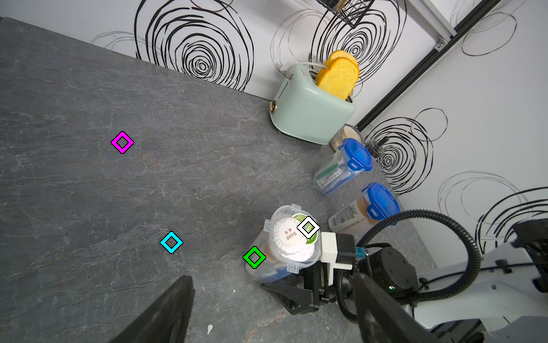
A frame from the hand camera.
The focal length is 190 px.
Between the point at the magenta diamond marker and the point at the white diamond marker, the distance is 37 cm.
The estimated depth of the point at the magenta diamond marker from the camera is 36 cm.
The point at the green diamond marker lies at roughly 30 cm from the camera.
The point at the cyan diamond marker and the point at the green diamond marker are 14 cm apart.
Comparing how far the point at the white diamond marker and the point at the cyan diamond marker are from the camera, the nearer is the point at the white diamond marker.
